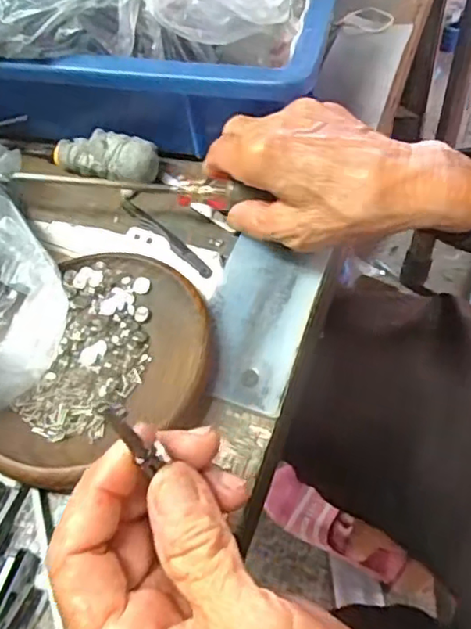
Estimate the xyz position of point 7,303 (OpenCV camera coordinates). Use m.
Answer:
(-0.114, -0.007, 0.305)

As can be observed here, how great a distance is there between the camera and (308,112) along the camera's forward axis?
0.274m

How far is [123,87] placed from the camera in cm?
31.7

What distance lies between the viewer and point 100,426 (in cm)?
27.3

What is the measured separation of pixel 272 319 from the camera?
0.299 m

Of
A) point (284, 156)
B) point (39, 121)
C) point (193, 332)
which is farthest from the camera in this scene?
point (39, 121)

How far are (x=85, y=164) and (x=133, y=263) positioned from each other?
0.087m

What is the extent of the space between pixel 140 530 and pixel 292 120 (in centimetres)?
18.0

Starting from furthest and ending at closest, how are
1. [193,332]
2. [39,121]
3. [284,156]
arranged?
1. [39,121]
2. [193,332]
3. [284,156]

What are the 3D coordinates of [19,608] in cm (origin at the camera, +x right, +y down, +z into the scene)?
(-7.9, 10.5, 24.3)

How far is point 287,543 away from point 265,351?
0.631 m

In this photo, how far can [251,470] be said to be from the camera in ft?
0.888

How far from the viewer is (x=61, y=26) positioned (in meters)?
0.305

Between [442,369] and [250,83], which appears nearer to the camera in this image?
[250,83]

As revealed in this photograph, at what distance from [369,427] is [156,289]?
175 millimetres

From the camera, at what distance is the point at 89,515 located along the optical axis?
0.188 m

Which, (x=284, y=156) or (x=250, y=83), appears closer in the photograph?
(x=284, y=156)

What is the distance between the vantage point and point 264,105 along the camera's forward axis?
30.1 cm

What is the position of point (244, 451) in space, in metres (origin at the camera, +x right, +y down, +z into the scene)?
(0.004, 0.058, 0.276)

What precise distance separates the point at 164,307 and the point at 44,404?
70 millimetres

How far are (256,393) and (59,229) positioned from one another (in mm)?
157

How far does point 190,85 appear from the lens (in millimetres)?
304
